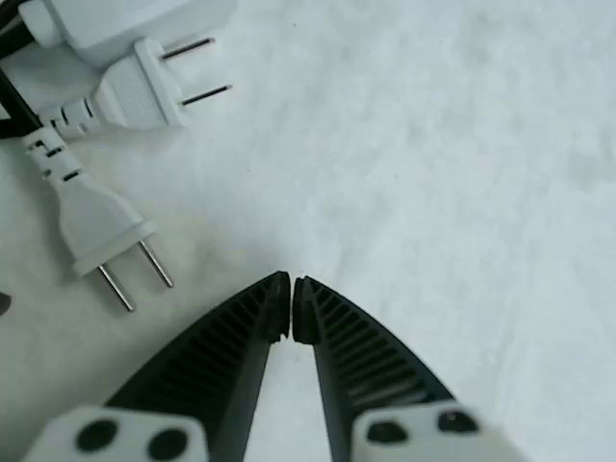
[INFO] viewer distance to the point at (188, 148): 5 inches
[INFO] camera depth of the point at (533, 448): 6 inches
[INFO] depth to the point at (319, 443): 5 inches
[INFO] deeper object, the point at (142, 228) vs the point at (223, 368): The point at (142, 228)
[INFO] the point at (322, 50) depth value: 6 inches
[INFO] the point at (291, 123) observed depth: 5 inches
